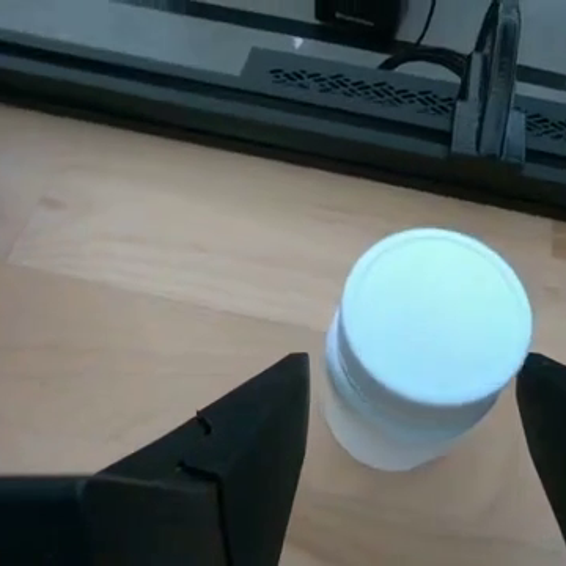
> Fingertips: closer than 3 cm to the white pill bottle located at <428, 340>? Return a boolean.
True
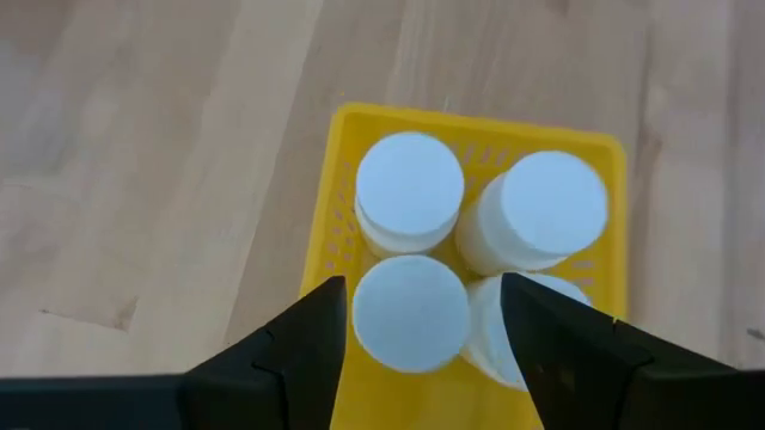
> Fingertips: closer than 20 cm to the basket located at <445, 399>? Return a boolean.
True
